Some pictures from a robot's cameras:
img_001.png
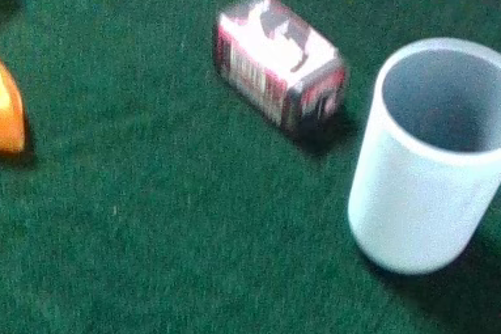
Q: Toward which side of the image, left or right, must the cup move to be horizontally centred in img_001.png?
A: Left
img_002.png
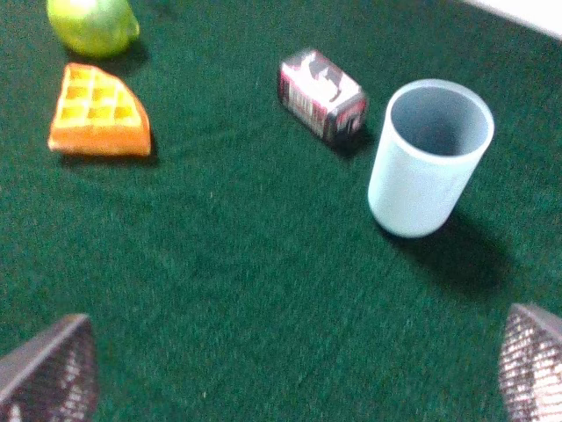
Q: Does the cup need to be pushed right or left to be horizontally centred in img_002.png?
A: Left
